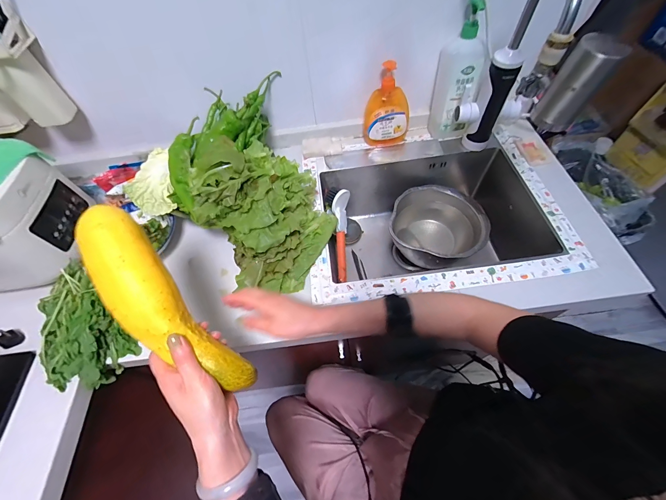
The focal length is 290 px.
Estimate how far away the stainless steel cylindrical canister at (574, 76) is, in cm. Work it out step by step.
Edges: (614, 36), (537, 129)
Actual size across the view ≈ 16.7 cm
Size in pixels = √((614 − 537)² + (129 − 36)²) = 121 px
Distance from the camera = focal length × actual size / size in pixels = 290 × 16.7 / 121 = 40.0 cm
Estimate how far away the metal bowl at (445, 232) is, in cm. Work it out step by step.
Edges: (389, 227), (490, 227)
Actual size across the view ≈ 26.7 cm
Size in pixels = 490 − 389 = 101 px
Distance from the camera = focal length × actual size / size in pixels = 290 × 26.7 / 101 = 76.7 cm
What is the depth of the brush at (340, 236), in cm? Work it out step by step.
Edges: (342, 189), (338, 281)
Actual size across the view ≈ 22.8 cm
Size in pixels = √((342 − 338)² + (281 − 189)²) = 92 px
Distance from the camera = focal length × actual size / size in pixels = 290 × 22.8 / 92 = 71.9 cm
